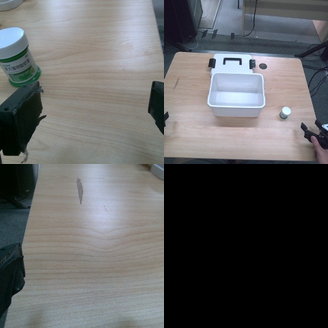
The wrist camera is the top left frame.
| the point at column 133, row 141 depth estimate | 11.2 cm. |
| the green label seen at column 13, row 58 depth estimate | 14.3 cm. |
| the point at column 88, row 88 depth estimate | 15.6 cm. |
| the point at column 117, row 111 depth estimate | 13.2 cm. |
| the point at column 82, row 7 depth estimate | 31.3 cm. |
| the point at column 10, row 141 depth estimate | 6.7 cm. |
